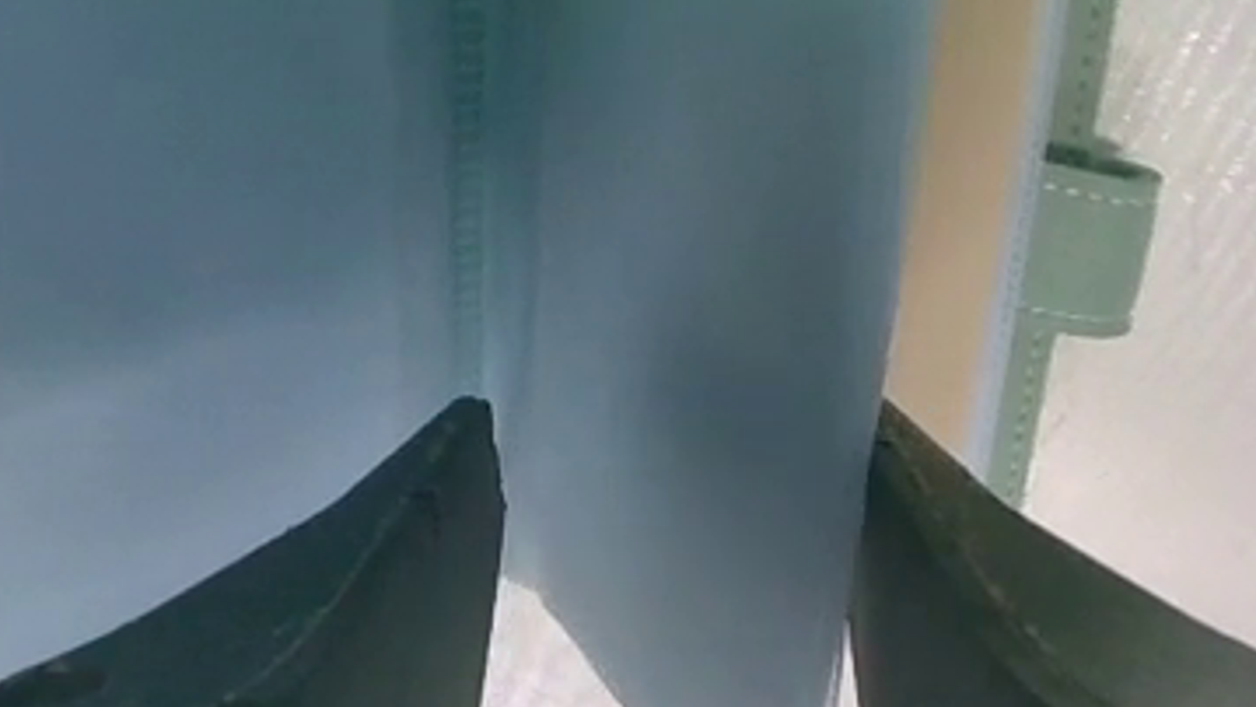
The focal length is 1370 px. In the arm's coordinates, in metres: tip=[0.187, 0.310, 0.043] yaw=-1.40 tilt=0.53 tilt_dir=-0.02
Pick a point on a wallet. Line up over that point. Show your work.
Wallet: pixel (155, 211)
Where the gripper would land: (666, 424)
Offset right in the picture ≈ -0.050 m
Offset up in the picture ≈ 0.028 m
Picture right, in the arm's axes = (cos(yaw), sin(yaw)) = (cos(-1.40), sin(-1.40)) = (0.170, -0.985)
Picture up, in the arm's axes = (-sin(yaw), cos(yaw)) = (0.985, 0.170)
Move = offset right × picture right + offset up × picture up = -0.050 × (0.170, -0.985) + 0.028 × (0.985, 0.170) = (0.019, 0.054) m
Goal = tip + move = (0.187, 0.310) + (0.019, 0.054) = (0.206, 0.364) m
Distance to move = √(0.019² + 0.054²) = 0.057 m
Lined up to begin with (within 0.02 m)? 0.057 ≥ 0.02, so no
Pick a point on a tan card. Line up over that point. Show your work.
Tan card: pixel (974, 155)
Where the gripper would land: (666, 424)
Offset right in the picture ≈ 0.038 m
Offset up in the picture ≈ 0.024 m
Picture right, in the arm's axes = (cos(yaw), sin(yaw)) = (cos(-1.40), sin(-1.40)) = (0.170, -0.985)
Picture up, in the arm's axes = (-sin(yaw), cos(yaw)) = (0.985, 0.170)
Move = offset right × picture right + offset up × picture up = 0.038 × (0.170, -0.985) + 0.024 × (0.985, 0.170) = (0.030, -0.033) m
Goal = tip + move = (0.187, 0.310) + (0.030, -0.033) = (0.217, 0.277) m
Distance to move = √(0.030² + (-0.033)²) = 0.045 m
Lined up to begin with (within 0.02 m)? 0.045 ≥ 0.02, so no
